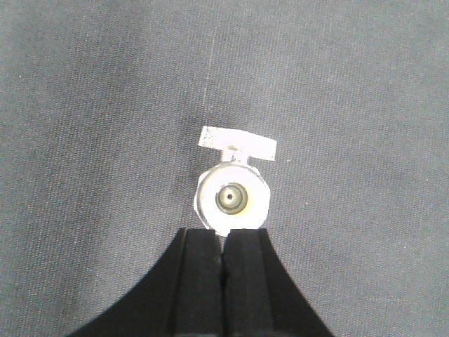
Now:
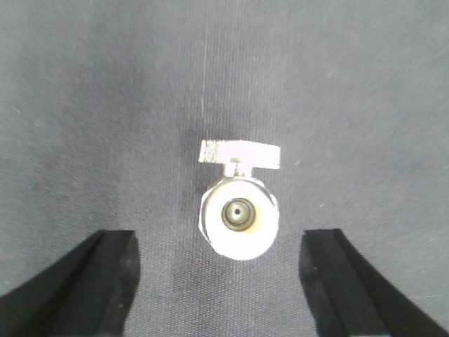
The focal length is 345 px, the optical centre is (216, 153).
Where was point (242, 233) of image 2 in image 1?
[233, 216]
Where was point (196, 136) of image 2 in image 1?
[195, 123]
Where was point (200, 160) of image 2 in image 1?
[200, 144]
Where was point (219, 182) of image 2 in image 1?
[216, 166]
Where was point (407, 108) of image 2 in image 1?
[397, 120]
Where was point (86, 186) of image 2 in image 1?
[81, 159]
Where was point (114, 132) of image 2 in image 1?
[115, 109]
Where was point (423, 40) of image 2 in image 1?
[420, 58]
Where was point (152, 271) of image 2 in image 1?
[138, 248]
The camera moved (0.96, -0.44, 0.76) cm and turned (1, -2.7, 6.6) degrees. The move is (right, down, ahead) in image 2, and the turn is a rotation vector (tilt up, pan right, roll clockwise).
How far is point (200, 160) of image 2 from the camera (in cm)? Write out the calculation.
Same point in image 1: (200, 144)
Lens distortion: small
Without the rotation = (200, 144) rotated by (-1, 2.7, -6.6) degrees = (216, 151)
Parallax in x = 216 - 200 = 16 px
Pixels from centre = 216 - 216 = 0 px
Depth = (focal length · move right - pixels from centre · move ahead) / parallax = (345 · 0.96 - 0 · 0.76) / 16 = (331.2 - 0) / 16 = 331.2 / 16 = 20.7 cm
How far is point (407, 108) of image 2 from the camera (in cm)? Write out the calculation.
Same point in image 1: (397, 120)
Lens distortion: small
Without the rotation = (397, 120) rotated by (-1, 2.7, -6.6) degrees = (413, 103)
Parallax in x = 413 - 407 = 6 px, too small to triangulate
Depth by eye ≈ 26.2 cm
